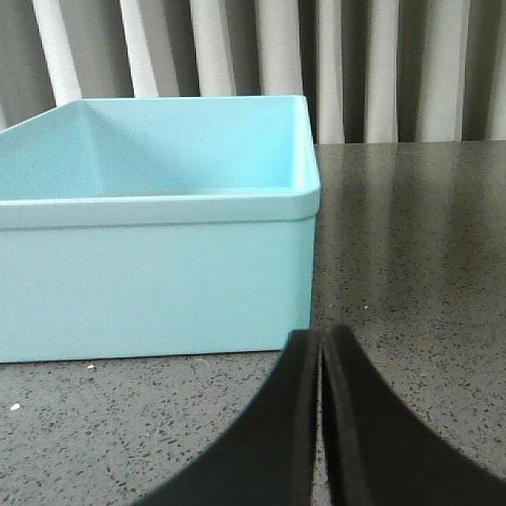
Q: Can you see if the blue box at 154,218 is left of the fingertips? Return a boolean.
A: True
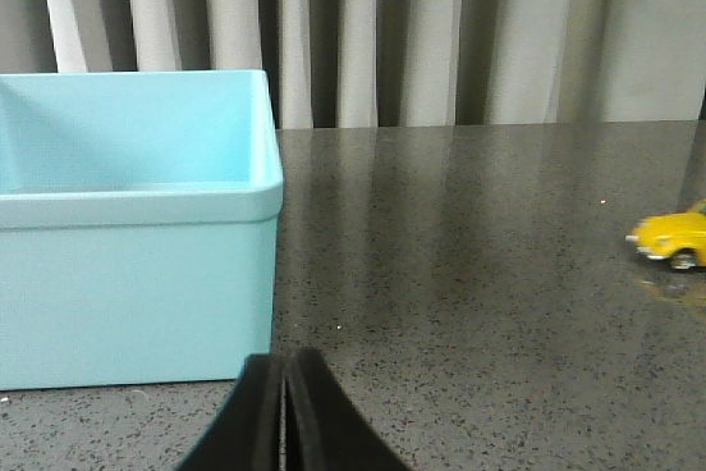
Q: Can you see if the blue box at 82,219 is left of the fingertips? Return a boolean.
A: True
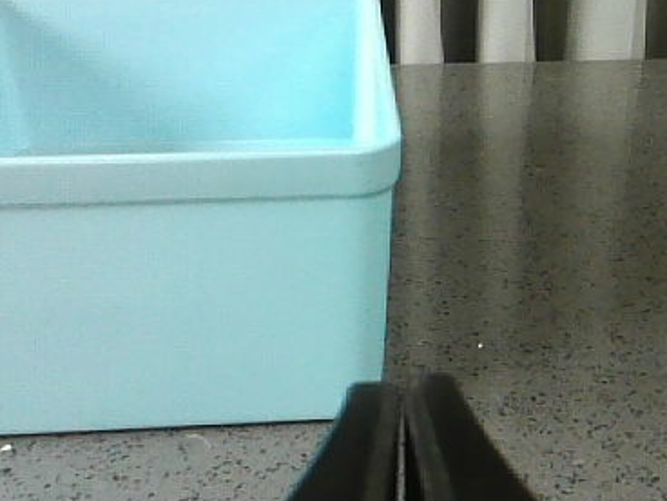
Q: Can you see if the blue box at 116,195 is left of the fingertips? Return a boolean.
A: True
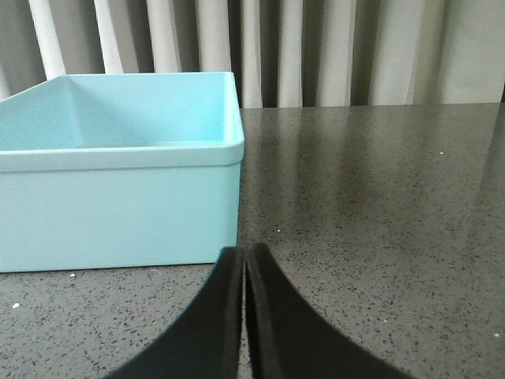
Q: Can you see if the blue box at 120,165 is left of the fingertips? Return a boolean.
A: True
